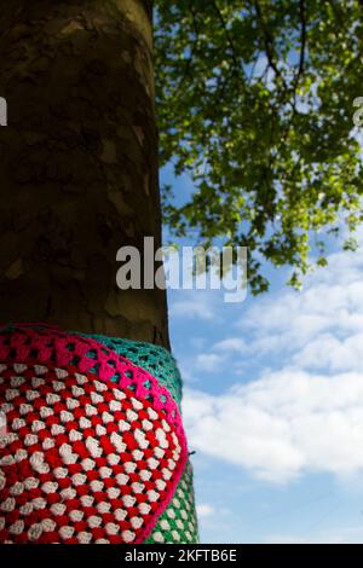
<question>Please report the distance between the lens and the turquoise crochet trim.</question>
<answer>It's 1.51 metres away.</answer>
<question>Camera-to-knitted tree wrap near (x=183, y=497) range?</question>
<answer>Somewhere near 1.47 metres.</answer>
